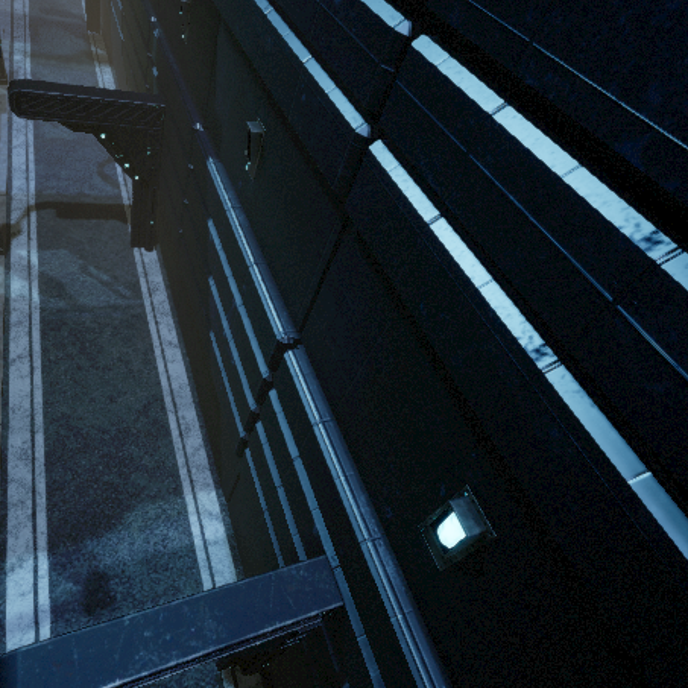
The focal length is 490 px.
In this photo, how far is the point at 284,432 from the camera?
23.3 ft

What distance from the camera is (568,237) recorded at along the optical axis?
2997 mm

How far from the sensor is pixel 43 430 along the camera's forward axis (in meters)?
10.6

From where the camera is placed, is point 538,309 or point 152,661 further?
point 152,661

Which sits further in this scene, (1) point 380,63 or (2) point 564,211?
(1) point 380,63

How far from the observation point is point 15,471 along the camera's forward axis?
9839 millimetres

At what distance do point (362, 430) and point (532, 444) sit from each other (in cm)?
249

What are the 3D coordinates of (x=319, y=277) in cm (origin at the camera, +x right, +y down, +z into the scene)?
(-34, -86, 614)

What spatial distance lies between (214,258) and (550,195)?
7437mm

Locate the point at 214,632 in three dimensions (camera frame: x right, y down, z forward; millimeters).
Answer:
(-1404, 3074, 5178)

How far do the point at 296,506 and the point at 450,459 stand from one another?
10.6ft

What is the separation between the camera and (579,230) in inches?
116

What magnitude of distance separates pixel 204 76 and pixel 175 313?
6800mm

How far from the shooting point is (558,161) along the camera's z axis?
304cm

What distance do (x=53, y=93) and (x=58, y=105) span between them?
31 cm

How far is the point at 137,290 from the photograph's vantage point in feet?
46.5

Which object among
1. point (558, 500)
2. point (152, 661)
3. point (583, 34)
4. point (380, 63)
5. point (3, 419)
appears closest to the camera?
point (583, 34)

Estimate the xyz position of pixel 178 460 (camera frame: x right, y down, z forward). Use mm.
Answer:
(-3986, 2771, 11312)

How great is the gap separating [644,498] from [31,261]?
15.6m

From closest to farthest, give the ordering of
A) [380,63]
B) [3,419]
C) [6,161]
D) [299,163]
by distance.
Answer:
[380,63] → [299,163] → [3,419] → [6,161]

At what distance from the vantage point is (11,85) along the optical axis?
34.3 feet

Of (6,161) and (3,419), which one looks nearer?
(3,419)

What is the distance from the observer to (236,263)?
8281mm
